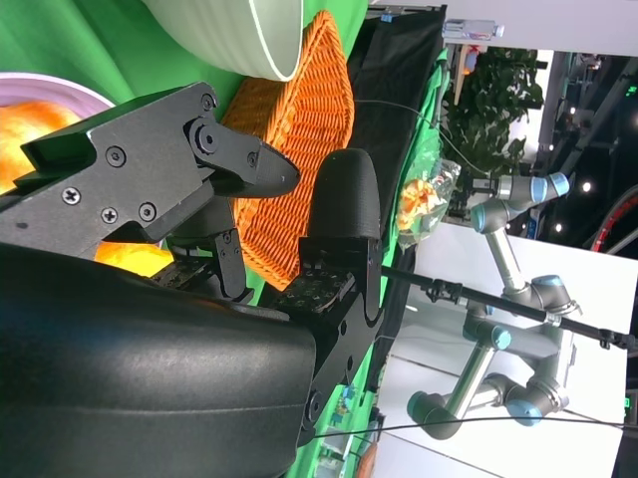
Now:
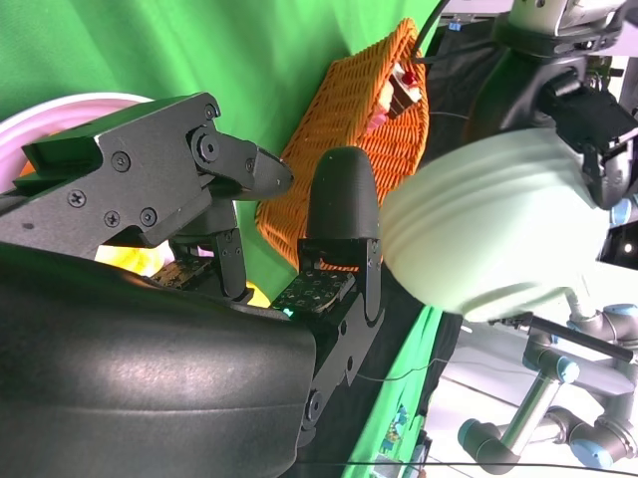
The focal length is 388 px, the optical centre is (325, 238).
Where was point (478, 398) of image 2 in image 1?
[422, 371]
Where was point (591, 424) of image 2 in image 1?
[524, 386]
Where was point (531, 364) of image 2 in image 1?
[470, 336]
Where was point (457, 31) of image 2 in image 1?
[388, 23]
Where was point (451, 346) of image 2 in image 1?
[396, 323]
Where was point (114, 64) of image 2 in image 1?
[25, 46]
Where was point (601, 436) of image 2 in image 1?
[532, 395]
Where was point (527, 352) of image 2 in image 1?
[466, 324]
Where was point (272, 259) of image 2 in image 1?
hidden
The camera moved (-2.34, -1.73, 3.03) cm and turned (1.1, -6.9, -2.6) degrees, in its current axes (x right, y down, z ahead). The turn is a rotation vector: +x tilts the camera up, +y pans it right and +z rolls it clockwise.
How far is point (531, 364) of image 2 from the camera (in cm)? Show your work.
Same point in image 1: (470, 336)
Lens distortion: small
Corrected for the turn = (470, 336) rotated by (-1.1, 6.9, 2.6) degrees = (522, 358)
Shift in x = 522 − 531 = -9 px, too small to triangulate
Depth ≈ 130.6 cm
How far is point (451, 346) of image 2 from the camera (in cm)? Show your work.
Same point in image 1: (396, 323)
Lens distortion: small
Corrected for the turn = (396, 323) rotated by (-1.1, 6.9, 2.6) degrees = (442, 338)
Shift in x = 442 − 451 = -9 px, too small to triangulate
Depth ≈ 129.1 cm
